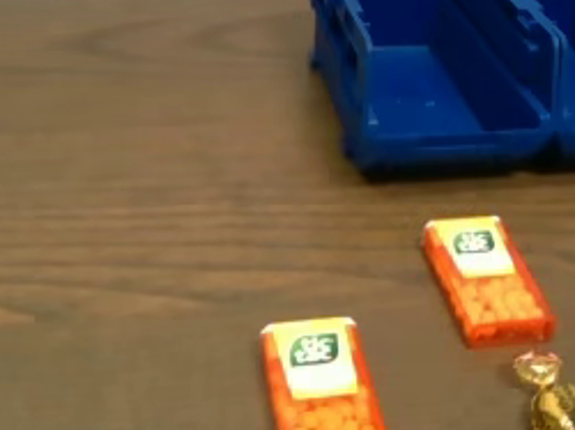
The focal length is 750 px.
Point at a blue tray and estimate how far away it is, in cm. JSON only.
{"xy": [518, 47], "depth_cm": 39.5}
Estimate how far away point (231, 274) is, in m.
0.342
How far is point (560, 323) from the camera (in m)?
0.319
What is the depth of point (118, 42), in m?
0.535
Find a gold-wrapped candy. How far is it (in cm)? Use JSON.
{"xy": [564, 410], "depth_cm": 27.0}
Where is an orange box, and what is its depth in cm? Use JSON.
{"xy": [325, 401], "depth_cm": 27.2}
